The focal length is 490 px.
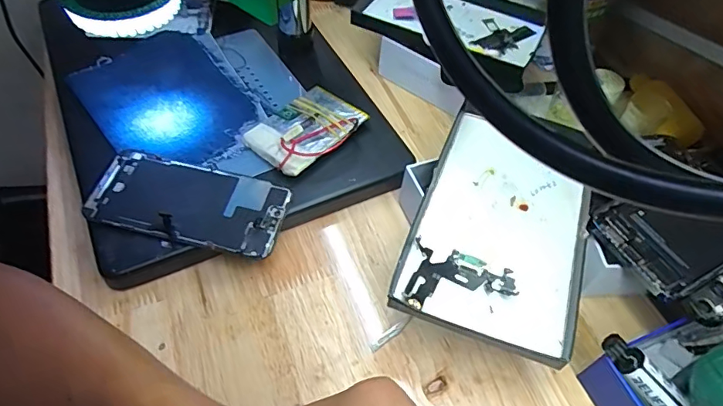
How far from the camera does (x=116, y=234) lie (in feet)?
1.145

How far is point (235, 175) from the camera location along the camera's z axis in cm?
38.4

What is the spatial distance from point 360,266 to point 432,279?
0.074 m

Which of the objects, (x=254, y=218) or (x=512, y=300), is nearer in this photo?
(x=512, y=300)

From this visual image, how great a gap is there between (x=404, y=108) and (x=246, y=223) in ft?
0.731

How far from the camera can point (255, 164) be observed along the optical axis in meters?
0.392

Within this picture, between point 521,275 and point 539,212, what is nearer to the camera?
point 521,275

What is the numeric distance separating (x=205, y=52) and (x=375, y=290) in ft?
0.901

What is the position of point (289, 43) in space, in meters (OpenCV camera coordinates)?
(-0.070, -0.154, 0.469)

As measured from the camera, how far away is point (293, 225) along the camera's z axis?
38.5 centimetres

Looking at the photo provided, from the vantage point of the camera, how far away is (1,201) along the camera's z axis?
2.543ft

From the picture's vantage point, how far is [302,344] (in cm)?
33.2

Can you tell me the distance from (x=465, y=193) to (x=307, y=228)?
127 millimetres

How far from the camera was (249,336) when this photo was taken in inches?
13.06

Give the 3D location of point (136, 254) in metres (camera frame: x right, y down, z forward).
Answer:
(-0.156, 0.036, 0.337)

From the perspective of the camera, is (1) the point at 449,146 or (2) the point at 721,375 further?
(1) the point at 449,146

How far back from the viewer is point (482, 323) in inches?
11.83

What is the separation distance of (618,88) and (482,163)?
180 mm

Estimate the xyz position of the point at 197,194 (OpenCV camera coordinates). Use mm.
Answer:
(-125, -7, 369)

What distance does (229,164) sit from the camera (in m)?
0.393

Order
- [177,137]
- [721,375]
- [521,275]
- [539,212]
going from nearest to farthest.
[721,375] < [521,275] < [539,212] < [177,137]

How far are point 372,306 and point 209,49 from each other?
28.6 cm

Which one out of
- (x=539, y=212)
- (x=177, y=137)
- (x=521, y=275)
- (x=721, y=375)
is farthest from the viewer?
(x=177, y=137)
